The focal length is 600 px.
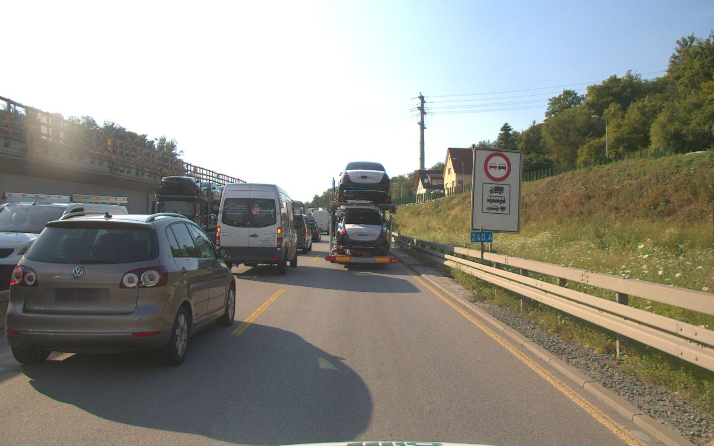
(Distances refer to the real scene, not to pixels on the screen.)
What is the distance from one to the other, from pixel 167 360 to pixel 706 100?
64.8 meters

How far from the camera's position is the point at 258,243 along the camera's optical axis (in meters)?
17.1

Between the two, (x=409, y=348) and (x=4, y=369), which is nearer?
(x=4, y=369)

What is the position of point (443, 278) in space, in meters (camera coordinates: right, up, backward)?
(2.34, -1.64, -17.32)

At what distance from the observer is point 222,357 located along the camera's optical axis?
6881 mm

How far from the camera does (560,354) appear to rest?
7.46m

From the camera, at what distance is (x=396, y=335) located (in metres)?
8.30

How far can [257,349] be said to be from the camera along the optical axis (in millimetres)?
7344

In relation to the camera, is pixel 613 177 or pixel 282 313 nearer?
pixel 282 313

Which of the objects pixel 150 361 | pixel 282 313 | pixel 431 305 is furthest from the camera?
pixel 431 305

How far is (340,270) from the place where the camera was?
20469 mm

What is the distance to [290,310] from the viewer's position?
35.3 ft

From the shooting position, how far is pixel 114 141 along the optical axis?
3854 centimetres

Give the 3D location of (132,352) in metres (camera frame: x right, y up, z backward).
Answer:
(-2.08, -1.15, -5.43)

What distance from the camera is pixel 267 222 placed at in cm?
1718

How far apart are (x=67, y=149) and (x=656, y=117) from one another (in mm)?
60720

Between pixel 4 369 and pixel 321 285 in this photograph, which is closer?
pixel 4 369

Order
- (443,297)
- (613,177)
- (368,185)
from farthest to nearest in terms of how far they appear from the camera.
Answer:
(613,177), (368,185), (443,297)

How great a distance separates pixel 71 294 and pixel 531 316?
282 inches

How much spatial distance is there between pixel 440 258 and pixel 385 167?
358 cm

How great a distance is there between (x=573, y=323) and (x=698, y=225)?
22.0m

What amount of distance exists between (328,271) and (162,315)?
14.6 m

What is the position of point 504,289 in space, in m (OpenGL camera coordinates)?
(2.88, -1.35, -12.21)
